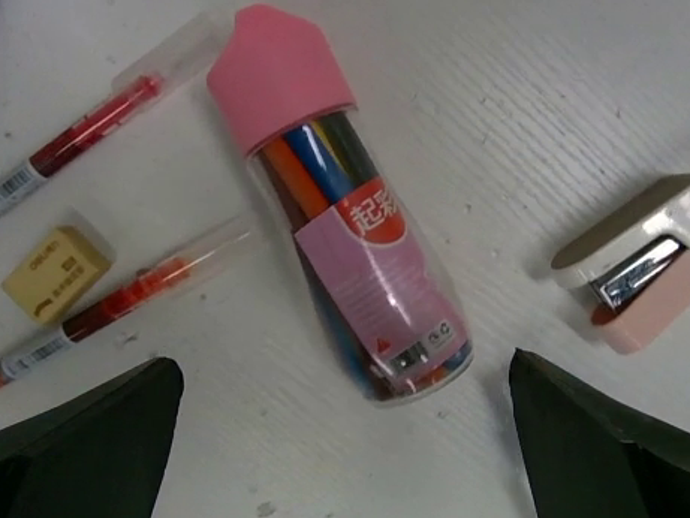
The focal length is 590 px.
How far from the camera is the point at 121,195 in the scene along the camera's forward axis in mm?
226

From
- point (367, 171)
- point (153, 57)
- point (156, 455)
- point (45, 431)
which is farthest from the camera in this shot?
point (153, 57)

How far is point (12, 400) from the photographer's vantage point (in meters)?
0.24

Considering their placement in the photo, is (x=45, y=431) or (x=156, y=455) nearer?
(x=45, y=431)

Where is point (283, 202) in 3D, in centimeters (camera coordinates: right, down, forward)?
(-2.0, -1.8, 19.2)

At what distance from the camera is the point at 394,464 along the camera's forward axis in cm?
23.6

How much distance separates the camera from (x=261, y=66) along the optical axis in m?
0.18

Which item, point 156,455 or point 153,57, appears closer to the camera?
point 156,455

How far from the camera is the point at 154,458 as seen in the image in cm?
13.1

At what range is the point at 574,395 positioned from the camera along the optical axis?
10.7 centimetres

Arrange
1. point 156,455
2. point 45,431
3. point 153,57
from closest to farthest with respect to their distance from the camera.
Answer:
point 45,431
point 156,455
point 153,57

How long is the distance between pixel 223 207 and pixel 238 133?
0.137ft

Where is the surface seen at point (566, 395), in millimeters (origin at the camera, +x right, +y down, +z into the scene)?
(41, 25, 107)

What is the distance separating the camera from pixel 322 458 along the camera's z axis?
23.6 cm

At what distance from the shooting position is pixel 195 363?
23.3 cm

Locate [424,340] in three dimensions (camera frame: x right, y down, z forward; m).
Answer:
(0.025, 0.026, 0.183)

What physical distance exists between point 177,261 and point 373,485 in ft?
0.39

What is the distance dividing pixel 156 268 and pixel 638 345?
0.18m

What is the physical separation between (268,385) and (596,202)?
144mm

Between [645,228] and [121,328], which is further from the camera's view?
[121,328]

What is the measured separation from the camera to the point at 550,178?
0.717 feet

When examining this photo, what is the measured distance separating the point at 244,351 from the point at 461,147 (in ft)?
0.37

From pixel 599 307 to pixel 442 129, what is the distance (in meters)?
0.09
